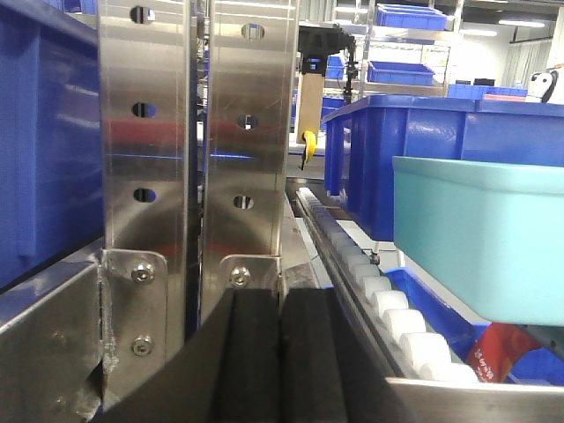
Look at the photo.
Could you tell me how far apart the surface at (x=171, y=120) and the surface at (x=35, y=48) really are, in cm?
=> I get 8.5 cm.
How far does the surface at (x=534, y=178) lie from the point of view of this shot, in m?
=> It's roughly 0.265 m from the lens.
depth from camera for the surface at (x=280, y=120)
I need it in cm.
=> The camera is 25.2 cm from the surface at (x=280, y=120).
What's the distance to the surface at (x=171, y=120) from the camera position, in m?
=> The camera is 0.244 m from the surface at (x=171, y=120).
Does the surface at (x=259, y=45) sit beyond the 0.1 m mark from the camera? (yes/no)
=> yes
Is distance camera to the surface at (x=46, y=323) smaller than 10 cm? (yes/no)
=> no
